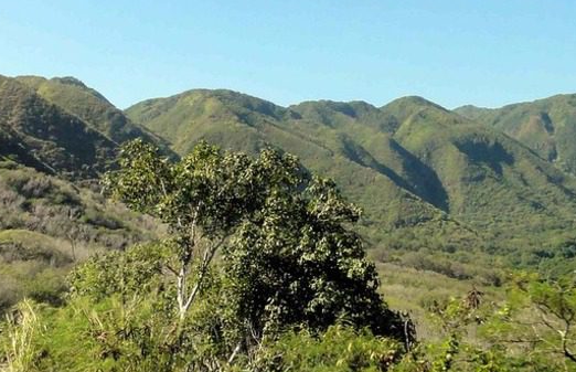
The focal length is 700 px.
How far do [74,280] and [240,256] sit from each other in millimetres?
6616

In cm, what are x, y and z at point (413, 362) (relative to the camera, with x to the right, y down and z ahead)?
(129, 182, 734)

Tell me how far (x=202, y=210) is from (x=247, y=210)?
1.11 metres

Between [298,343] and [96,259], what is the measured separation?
406 inches

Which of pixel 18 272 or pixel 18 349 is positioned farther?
pixel 18 272

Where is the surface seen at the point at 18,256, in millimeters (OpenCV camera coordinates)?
(-20885, 5476, 53152)

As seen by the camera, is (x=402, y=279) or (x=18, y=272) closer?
(x=18, y=272)

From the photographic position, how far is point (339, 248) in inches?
675

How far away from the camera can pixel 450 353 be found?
653 centimetres

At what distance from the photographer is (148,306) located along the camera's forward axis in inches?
432

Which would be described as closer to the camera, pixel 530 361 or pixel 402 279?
pixel 530 361

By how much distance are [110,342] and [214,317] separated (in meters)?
7.06

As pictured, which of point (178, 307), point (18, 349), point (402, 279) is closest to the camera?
point (18, 349)

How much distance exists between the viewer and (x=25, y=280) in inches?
1811

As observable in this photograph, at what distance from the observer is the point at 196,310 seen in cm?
1578

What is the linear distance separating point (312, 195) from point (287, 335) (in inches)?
258

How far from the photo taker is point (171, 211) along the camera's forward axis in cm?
1638

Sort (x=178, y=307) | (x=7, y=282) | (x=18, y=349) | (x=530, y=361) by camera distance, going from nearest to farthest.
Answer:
1. (x=530, y=361)
2. (x=18, y=349)
3. (x=178, y=307)
4. (x=7, y=282)

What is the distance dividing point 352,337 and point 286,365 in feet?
3.48

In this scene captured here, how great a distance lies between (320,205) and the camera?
59.0 feet

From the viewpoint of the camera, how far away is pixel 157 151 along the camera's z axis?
16.9 m

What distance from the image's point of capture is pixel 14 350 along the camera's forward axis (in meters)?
11.3

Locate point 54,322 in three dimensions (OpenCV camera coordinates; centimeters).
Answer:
(-464, 272, 1373)
